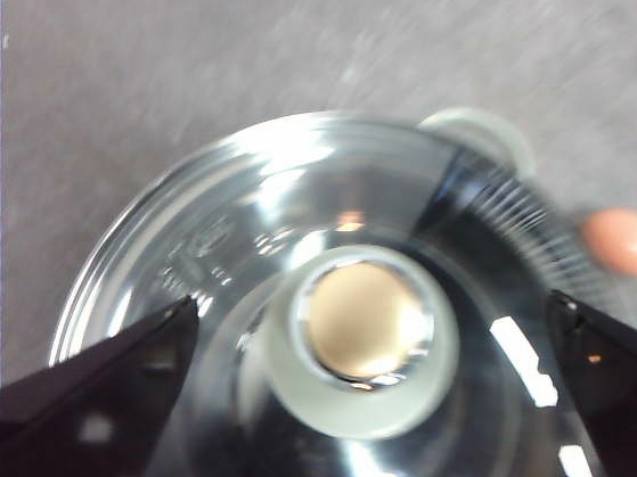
How far sideways must you move the gripper to be aligned with the brown egg? [millimetres] Just the number. Positive means right.
Answer:
+182
Relative to the gripper, is the lid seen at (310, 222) on the left?
Answer:
Yes.
From the fingertips, how far forward (along the gripper axis) is the lid? [millimetres] Just the number.
Answer:
161
Would a 100 millimetres advance of the TCP along its approach vector fall short of the brown egg?
Answer:
Yes.
